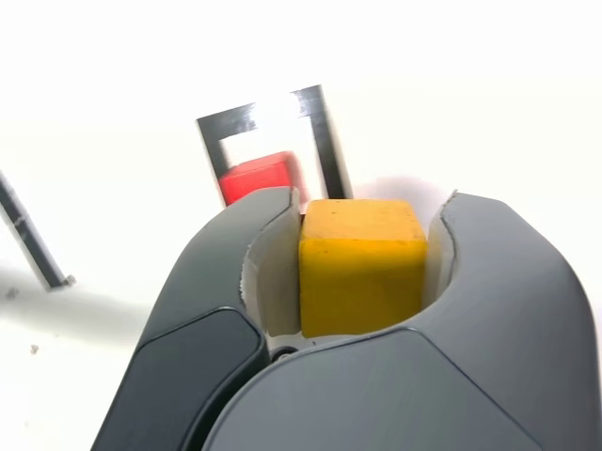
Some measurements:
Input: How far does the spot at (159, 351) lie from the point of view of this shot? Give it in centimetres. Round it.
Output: The depth is 7 cm.
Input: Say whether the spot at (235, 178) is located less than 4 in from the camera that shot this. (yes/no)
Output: no
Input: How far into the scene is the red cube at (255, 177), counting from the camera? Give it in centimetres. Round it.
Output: I'd estimate 24 cm.
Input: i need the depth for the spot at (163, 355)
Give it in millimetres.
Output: I'd say 67 mm.
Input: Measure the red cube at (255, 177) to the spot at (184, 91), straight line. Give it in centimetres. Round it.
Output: They're about 8 cm apart.
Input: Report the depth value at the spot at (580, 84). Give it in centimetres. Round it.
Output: Its depth is about 23 cm.
